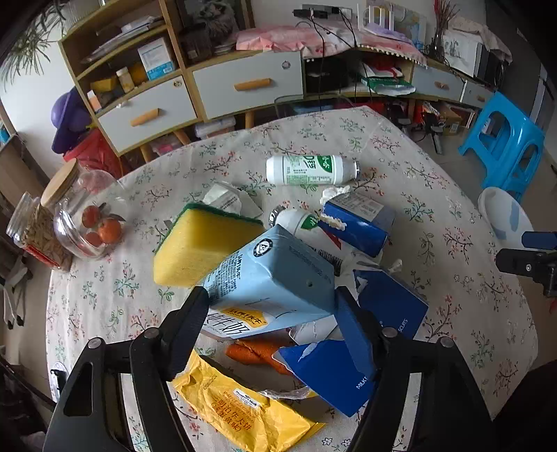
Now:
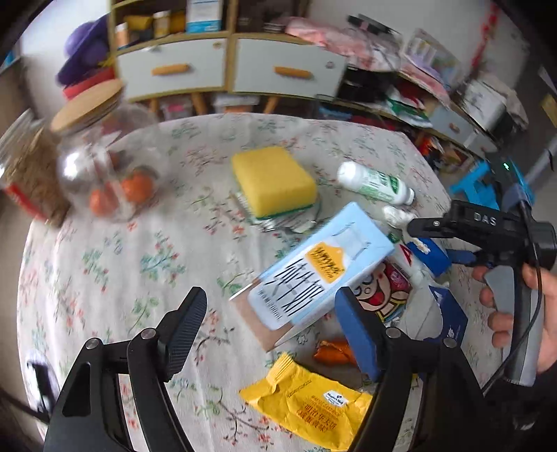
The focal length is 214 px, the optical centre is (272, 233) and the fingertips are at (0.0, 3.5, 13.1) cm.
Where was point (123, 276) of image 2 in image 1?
[105, 296]
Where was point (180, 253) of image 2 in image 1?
[136, 274]
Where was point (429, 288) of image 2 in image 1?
[353, 273]
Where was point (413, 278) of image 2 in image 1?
[343, 263]
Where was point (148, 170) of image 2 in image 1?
[114, 216]
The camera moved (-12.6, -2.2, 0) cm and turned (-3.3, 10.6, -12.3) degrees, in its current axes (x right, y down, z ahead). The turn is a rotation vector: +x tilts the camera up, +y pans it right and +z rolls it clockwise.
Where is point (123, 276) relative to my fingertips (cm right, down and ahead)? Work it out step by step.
Same point in image 1: (105, 296)
Lens distortion: too large to triangulate
Estimated depth: about 17.0 cm
Right of the camera: about -14.7 cm
Down from the camera: about 4.2 cm
Offset = (right, down, depth) - fingertips = (-14.7, 4.2, 17.0) - (0.0, 3.5, 13.1) = (-14.7, 0.7, 3.9) cm
Between the fingers? no
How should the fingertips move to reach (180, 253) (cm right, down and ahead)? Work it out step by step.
Same point in image 1: (136, 274)
Lens distortion: too large to triangulate
Estimated depth: about 19.3 cm
Right of the camera: about -8.9 cm
Down from the camera: about 1.9 cm
Offset = (right, down, depth) - fingertips = (-8.9, 1.9, 19.3) - (0.0, 3.5, 13.1) = (-8.9, -1.6, 6.2) cm
Between the fingers? no
